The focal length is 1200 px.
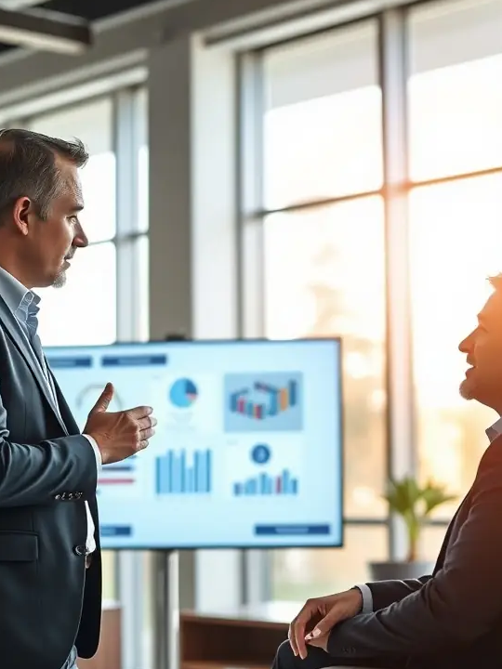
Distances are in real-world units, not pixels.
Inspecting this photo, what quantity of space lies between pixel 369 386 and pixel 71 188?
4.42 m

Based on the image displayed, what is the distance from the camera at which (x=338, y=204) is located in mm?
6741

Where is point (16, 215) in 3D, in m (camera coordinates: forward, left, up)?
(2.17, 0.42, 0.21)

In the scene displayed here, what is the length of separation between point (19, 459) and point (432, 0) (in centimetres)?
496

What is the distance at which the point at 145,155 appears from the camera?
7655 mm

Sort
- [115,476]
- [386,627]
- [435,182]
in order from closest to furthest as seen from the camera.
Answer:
1. [386,627]
2. [115,476]
3. [435,182]

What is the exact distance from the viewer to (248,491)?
468cm

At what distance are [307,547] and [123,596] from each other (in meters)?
3.29

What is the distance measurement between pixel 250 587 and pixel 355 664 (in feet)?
15.0

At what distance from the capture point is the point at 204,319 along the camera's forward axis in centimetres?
691

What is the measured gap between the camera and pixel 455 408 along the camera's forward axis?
6.18m

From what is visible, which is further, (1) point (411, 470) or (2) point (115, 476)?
(1) point (411, 470)

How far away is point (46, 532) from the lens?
6.73 ft

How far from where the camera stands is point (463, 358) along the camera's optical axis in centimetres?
613

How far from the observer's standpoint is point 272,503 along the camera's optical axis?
184 inches

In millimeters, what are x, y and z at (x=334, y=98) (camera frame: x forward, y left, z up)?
(6801, -470, 1336)

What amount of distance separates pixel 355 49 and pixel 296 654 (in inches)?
192

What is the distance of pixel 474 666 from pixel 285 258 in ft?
16.2

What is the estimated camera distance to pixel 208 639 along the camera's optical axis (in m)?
5.60

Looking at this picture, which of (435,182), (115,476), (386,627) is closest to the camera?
(386,627)

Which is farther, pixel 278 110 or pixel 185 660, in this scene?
pixel 278 110

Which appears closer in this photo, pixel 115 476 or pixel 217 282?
pixel 115 476

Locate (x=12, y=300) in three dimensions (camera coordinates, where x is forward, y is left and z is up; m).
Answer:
(2.17, 0.43, 0.06)
